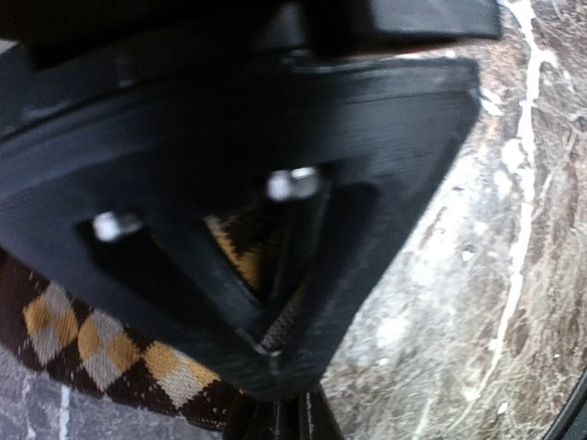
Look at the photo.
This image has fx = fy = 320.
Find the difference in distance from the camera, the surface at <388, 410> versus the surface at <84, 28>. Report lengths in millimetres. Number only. 75
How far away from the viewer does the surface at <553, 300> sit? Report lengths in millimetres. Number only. 95
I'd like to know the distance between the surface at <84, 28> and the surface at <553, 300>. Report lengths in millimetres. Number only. 158
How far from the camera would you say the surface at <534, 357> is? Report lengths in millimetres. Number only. 94
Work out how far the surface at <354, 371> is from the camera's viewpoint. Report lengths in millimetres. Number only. 98
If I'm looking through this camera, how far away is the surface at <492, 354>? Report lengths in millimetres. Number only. 96
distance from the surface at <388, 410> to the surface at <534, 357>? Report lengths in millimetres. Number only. 67
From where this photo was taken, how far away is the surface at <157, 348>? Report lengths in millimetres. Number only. 97
